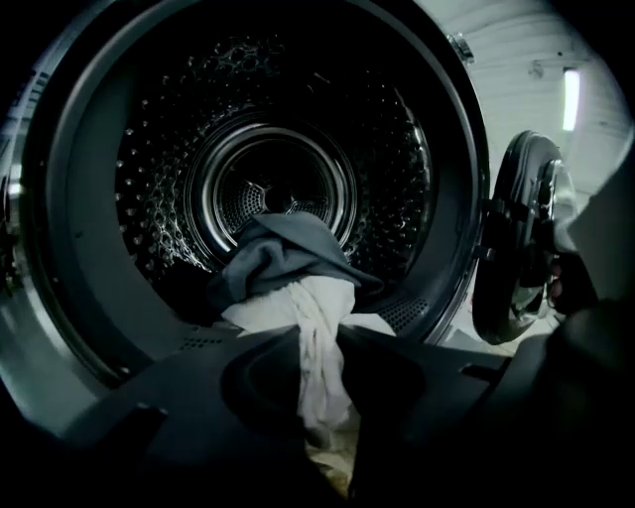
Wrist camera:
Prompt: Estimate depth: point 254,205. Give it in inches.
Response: 18.5 in.

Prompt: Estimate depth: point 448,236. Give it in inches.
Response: 7.4 in.

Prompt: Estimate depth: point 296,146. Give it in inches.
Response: 17.8 in.

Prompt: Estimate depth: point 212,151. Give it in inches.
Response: 13.7 in.

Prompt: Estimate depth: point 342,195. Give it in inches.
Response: 21.6 in.

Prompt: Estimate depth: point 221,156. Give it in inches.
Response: 14.6 in.

